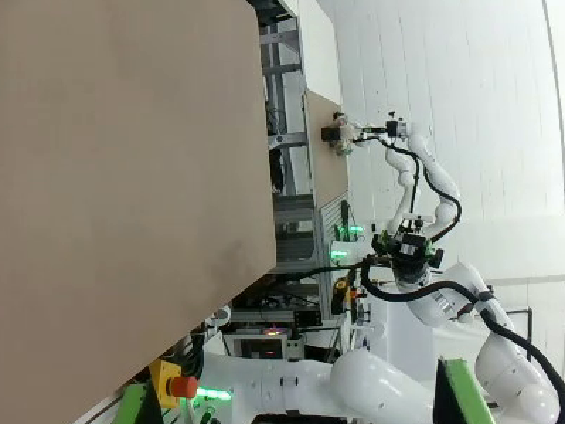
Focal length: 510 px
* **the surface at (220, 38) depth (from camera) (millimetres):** 892
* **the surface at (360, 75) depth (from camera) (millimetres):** 4184
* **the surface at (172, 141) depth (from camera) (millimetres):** 697
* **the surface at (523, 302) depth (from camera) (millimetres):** 3956
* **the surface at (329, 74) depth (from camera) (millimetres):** 3123
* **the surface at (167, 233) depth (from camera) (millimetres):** 676
